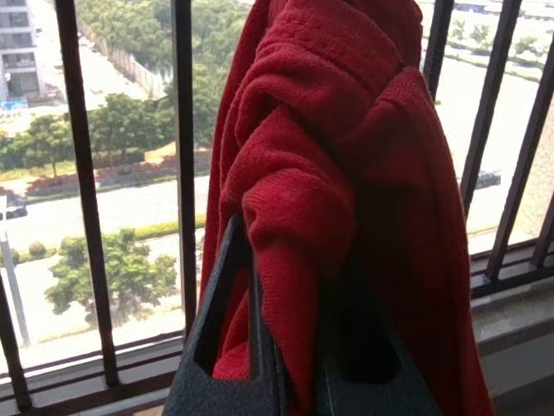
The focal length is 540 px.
Input: Find the depth of the spot at pixel x=88, y=280.
A: 101.0 centimetres
B: 72.1 centimetres
Output: B
Input: What is the distance between the camera and the spot at pixel x=51, y=311?
A: 438.7 centimetres
B: 240.8 centimetres
C: 132.2 centimetres
D: 72.6 centimetres
Output: D
Input: Need the closer of the spot at pixel x=486, y=51 and the spot at pixel x=45, y=240 to the camera.
A: the spot at pixel x=486, y=51
B: the spot at pixel x=45, y=240
Output: B
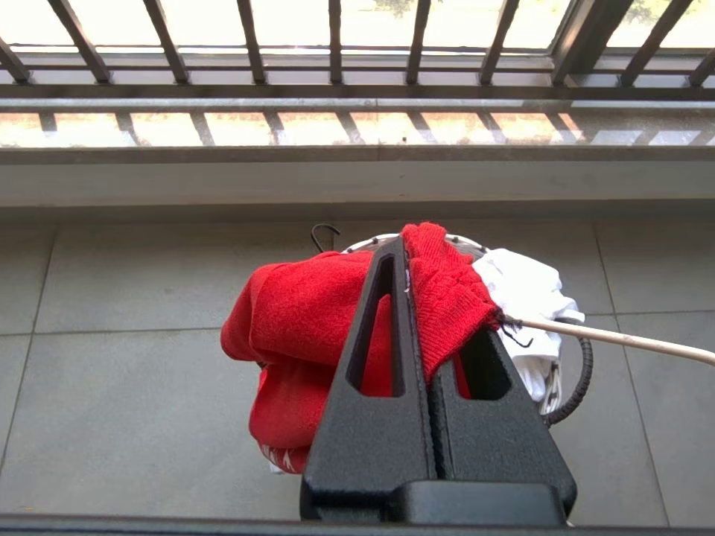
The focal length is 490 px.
Input: Find the depth of the spot at pixel x=162, y=317.
A: 99.0 centimetres
B: 56.7 centimetres
C: 172.9 centimetres
Output: A
Input: What is the distance between the camera and the spot at pixel x=515, y=86?
A: 83.2 centimetres
B: 157.4 centimetres
C: 298.1 centimetres
Output: A
Input: Need the closer of the spot at pixel x=31, y=36 and the spot at pixel x=532, y=252 to the camera.
A: the spot at pixel x=31, y=36
B: the spot at pixel x=532, y=252
Output: A
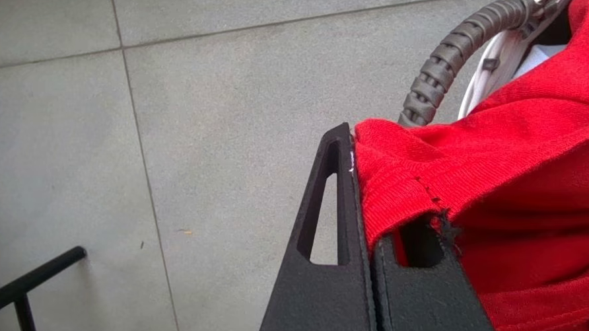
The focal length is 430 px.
Input: Find the depth of the spot at pixel x=293, y=72.
A: 159.6 centimetres
B: 59.8 centimetres
C: 97.7 centimetres
Output: B
Input: What is the distance between the camera and the spot at pixel x=179, y=320?
A: 82.7 centimetres
B: 145.8 centimetres
Output: A
Input: Need the closer of the spot at pixel x=92, y=294 and the spot at pixel x=2, y=314 to the camera.
A: the spot at pixel x=2, y=314
B: the spot at pixel x=92, y=294
Output: B
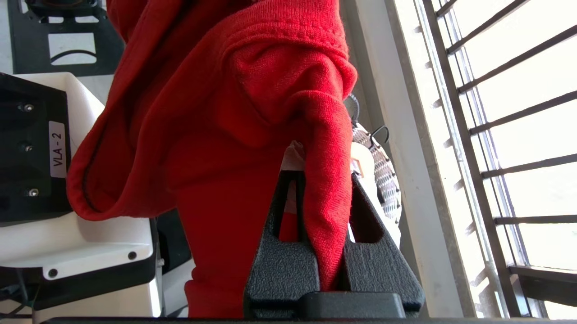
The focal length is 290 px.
Input: Find the depth of the spot at pixel x=528, y=245.
A: 16.4 centimetres
B: 36.1 centimetres
C: 7.5 centimetres
D: 79.2 centimetres
Output: D
Input: What is the distance between the camera and the spot at pixel x=543, y=250?
A: 120.8 centimetres
B: 192.5 centimetres
C: 75.8 centimetres
D: 47.5 centimetres
Output: C
Input: Need the closer of the spot at pixel x=406, y=101 and the spot at pixel x=391, y=185 to the camera.
A: the spot at pixel x=391, y=185
B: the spot at pixel x=406, y=101
Output: A
